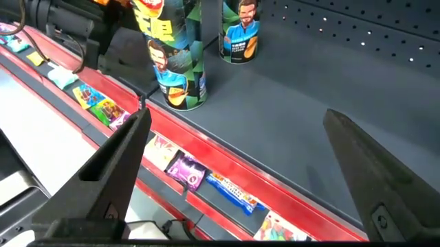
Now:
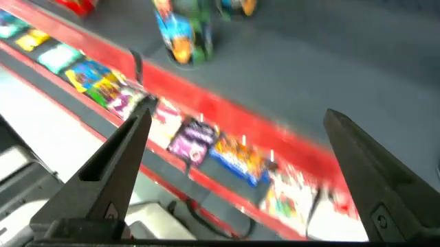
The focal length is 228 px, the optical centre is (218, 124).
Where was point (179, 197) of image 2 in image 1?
[175, 216]
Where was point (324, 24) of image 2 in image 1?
[317, 70]
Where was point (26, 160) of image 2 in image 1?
[27, 186]
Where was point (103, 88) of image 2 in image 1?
[106, 106]
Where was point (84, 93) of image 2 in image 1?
[88, 110]
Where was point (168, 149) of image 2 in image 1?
[165, 171]
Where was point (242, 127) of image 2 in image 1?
[233, 172]
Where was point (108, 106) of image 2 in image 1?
[110, 124]
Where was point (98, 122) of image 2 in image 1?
[100, 136]
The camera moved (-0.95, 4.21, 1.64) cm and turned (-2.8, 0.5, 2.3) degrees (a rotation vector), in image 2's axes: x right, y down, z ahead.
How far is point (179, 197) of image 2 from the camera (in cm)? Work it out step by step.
In image 1: (175, 216)
Lens distortion: small
Without the rotation = (175, 216) rotated by (2.8, -0.5, -2.3) degrees = (177, 205)
Shift in y = 205 - 197 = 8 px, too small to triangulate
Depth by eye: about 104.5 cm
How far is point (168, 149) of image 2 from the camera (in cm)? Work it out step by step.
In image 1: (165, 171)
Lens distortion: small
Without the rotation = (165, 171) rotated by (2.8, -0.5, -2.3) degrees = (165, 162)
Shift in y = 162 - 149 = 13 px
Pixels from centre = 162 - 124 = 38 px
Depth = (focal length * move down - pixels from centre * move ahead) / shift = (228 * 4.21 - 38 * 1.64) / 13 = (959.88 - 62.32) / 13 = 897.56 / 13 = 69.0 cm
